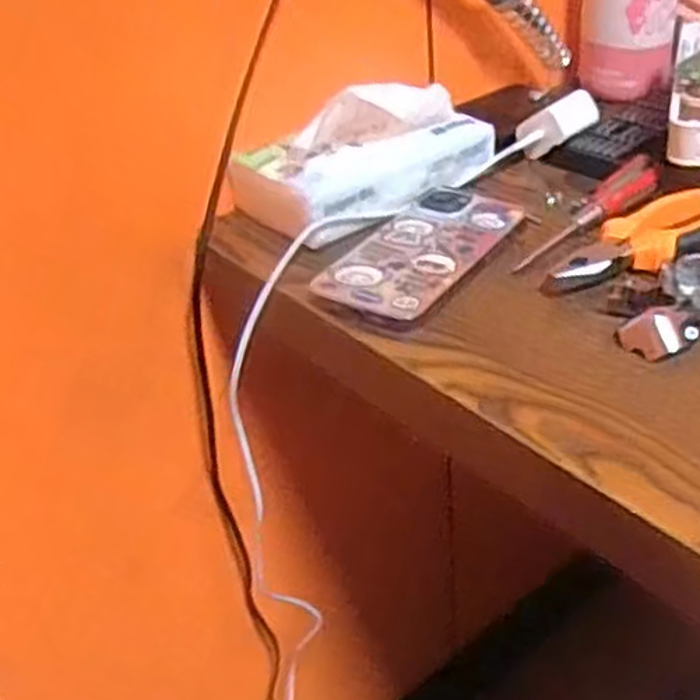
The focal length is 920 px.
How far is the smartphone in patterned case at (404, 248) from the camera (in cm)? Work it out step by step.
Opposite edges: (310, 291), (525, 214)
True size ≈ 13.0 cm
Size in pixels = √((525 - 310)² + (291 - 214)²) = 228 px
Depth = focal length · true size / size in pixels = 920 · 13.0 / 228 = 52.5 cm
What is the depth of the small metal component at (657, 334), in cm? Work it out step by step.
Opposite edges: (614, 334), (699, 334)
True size ≈ 4.3 cm
Size in pixels = 699 - 614 = 85 px
Depth = focal length · true size / size in pixels = 920 · 4.3 / 85 = 46.5 cm
